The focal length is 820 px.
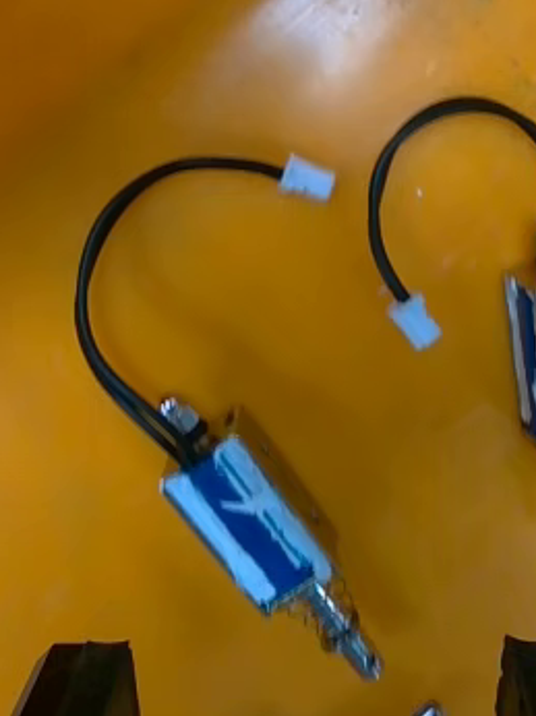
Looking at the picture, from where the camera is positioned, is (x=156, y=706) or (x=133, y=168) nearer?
(x=133, y=168)

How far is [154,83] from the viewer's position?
0.424 feet

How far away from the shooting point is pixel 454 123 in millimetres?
130

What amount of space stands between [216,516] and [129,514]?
24 millimetres

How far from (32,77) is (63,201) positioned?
2.8 centimetres

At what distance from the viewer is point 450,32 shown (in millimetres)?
126

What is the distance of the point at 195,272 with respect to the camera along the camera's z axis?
0.138 meters

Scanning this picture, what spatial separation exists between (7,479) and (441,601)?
8.2 cm

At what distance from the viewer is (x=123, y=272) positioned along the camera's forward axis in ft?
0.453

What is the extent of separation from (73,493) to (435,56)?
0.098m

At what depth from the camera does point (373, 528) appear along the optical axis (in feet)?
0.494

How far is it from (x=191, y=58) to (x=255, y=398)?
0.191ft

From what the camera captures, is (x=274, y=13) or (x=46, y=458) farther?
(x=46, y=458)

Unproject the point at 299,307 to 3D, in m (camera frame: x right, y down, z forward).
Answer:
(0.005, -0.009, 0.139)

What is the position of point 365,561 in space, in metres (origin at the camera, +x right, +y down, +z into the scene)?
(0.018, 0.037, 0.152)

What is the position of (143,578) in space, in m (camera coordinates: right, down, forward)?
(-0.022, 0.040, 0.154)

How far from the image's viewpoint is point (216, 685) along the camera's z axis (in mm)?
160

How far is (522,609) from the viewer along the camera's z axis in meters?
0.155

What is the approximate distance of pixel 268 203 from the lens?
0.134 m

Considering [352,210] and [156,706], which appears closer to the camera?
[352,210]
